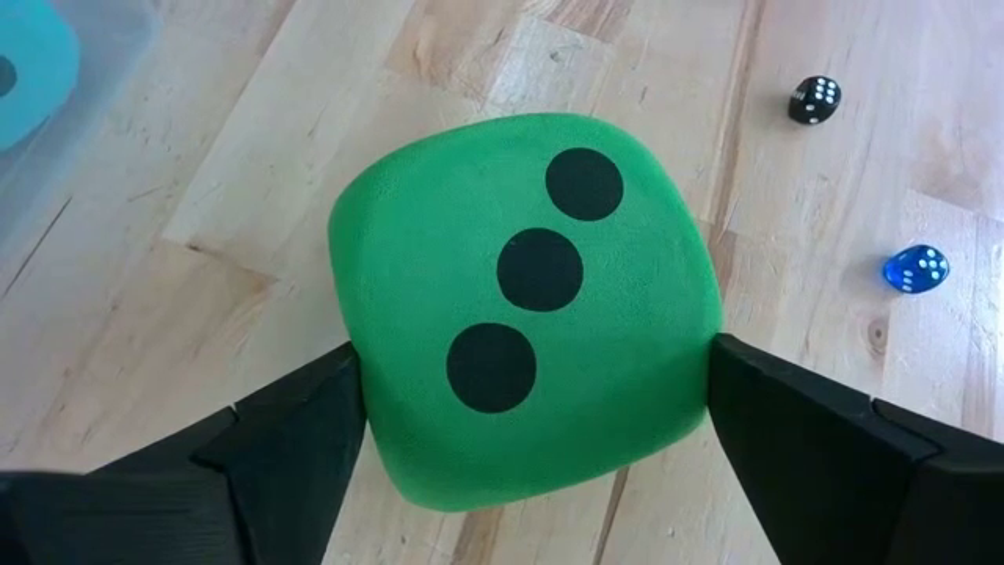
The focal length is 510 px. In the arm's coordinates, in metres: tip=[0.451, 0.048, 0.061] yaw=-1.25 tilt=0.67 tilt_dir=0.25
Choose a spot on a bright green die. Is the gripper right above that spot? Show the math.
Bright green die: pixel (527, 289)
Spot straight below the gripper: (548, 366)
Gap right in the picture ≈ -0.005 m
Gap up in the picture ≈ 0.013 m
Picture right, in the arm's axes = (cos(yaw), sin(yaw)) = (cos(-1.25), sin(-1.25)) = (0.315, -0.949)
Picture up, in the arm's axes = (-sin(yaw), cos(yaw)) = (0.949, 0.315)
Move = gap right × picture right + gap up × picture up = -0.005 × (0.315, -0.949) + 0.013 × (0.949, 0.315) = (0.011, 0.009) m
New position = tip + move = (0.451, 0.048) + (0.011, 0.009) = (0.462, 0.057) m
Distance to move = √(0.011² + 0.009²) = 0.014 m
Lined up (within 0.02 m)? 0.014 < 0.02, so yes
